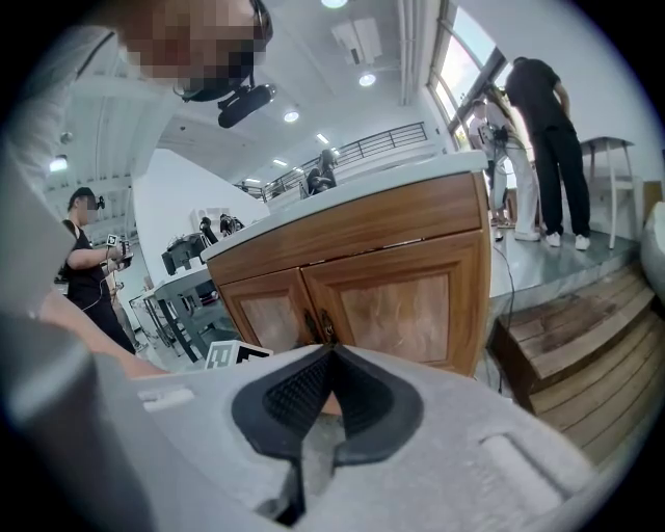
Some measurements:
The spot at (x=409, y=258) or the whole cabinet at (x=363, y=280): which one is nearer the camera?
Closer: the spot at (x=409, y=258)

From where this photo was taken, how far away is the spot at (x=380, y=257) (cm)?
It's 21.4 centimetres away.

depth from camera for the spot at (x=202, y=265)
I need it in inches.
Roughly 38.2 inches.

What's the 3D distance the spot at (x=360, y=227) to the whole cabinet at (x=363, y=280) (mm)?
About 79 millimetres.

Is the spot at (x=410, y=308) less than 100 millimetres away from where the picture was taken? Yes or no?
No.

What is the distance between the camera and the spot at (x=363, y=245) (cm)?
About 21.8 centimetres from the camera.

